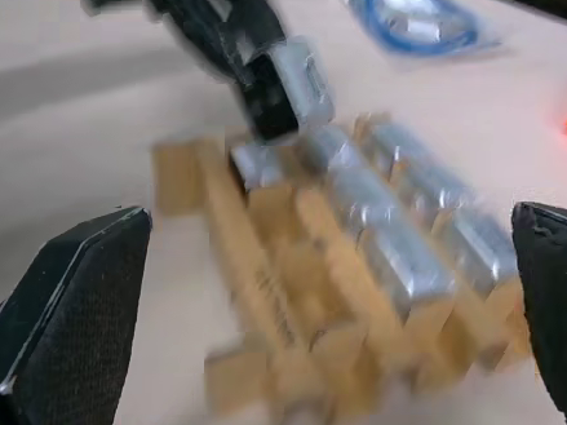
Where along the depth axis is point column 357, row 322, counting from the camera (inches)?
about 8.6 inches
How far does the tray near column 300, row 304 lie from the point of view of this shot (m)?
about 0.242 metres
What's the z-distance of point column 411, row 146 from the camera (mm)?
about 326 millimetres
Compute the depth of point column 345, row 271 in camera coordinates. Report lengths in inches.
about 9.9 inches
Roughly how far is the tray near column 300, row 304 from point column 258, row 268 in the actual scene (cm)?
about 2.6 centimetres
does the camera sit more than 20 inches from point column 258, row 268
no
